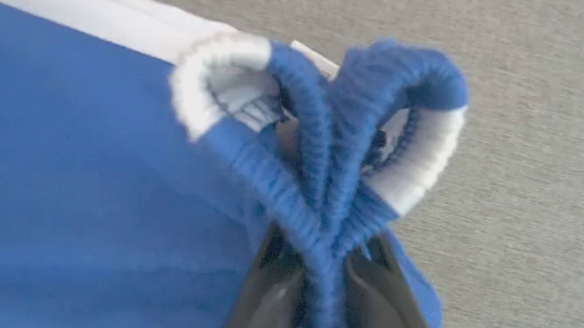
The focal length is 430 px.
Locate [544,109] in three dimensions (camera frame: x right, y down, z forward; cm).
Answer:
(10.4, -2.2, 17.3)

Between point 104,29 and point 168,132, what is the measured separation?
0.159 feet

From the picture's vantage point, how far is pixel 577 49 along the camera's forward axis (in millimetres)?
174

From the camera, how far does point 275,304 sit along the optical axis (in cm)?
7.2

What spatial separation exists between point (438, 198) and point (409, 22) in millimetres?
73

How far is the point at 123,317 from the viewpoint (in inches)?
6.69

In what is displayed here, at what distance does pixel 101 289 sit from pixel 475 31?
18.1cm

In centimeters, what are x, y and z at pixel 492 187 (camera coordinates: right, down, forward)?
(8.3, 1.0, 17.4)

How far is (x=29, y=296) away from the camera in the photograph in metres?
0.169

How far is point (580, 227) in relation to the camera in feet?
0.572

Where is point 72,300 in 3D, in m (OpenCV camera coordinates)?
(-0.085, 0.053, 0.170)

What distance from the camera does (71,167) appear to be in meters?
0.169

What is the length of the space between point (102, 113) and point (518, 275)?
0.180m

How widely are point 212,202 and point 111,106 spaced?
0.176 feet

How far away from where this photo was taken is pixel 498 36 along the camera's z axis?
0.174 meters

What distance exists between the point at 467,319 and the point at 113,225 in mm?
148

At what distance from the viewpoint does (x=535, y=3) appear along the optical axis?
17.4cm

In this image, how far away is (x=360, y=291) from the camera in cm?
7.5
